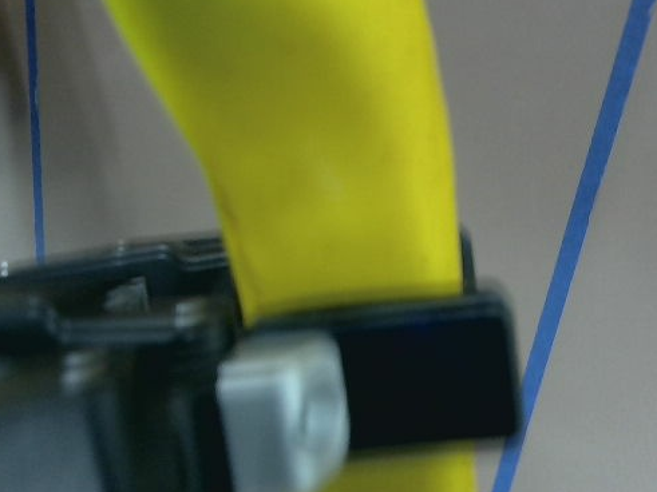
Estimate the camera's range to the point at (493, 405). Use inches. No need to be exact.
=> roughly 4 in
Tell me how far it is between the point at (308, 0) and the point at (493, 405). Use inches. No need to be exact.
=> roughly 3 in
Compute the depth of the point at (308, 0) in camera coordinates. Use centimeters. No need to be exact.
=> roughly 9 cm
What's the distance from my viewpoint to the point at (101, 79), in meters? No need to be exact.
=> roughly 0.44 m
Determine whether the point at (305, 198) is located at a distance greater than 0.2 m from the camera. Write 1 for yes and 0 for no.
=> 0
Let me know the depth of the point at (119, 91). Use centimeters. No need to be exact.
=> roughly 43 cm
